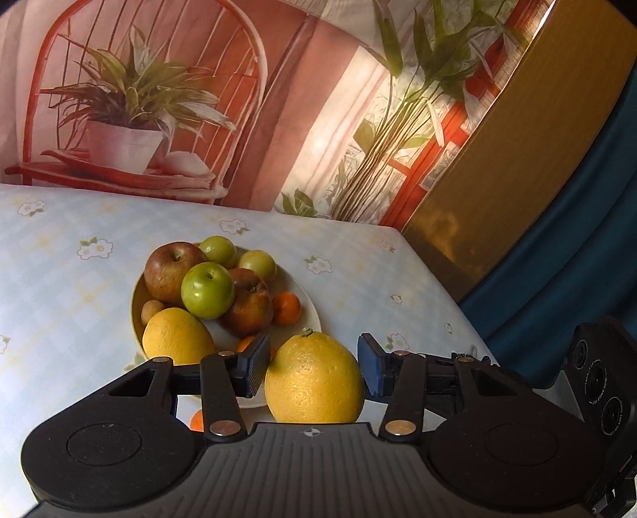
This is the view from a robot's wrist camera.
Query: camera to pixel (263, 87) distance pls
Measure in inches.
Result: Pixel (263, 87) sits about 16.1 in away.
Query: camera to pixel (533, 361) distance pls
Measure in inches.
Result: Pixel (533, 361) sits about 23.2 in away.
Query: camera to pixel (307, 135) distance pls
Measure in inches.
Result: Pixel (307, 135) sits about 20.4 in away.
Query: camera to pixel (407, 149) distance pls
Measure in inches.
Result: Pixel (407, 149) sits about 23.8 in away.
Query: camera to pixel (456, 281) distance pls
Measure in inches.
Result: Pixel (456, 281) sits about 33.6 in away.
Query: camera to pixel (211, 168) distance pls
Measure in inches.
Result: Pixel (211, 168) sits about 19.2 in away.
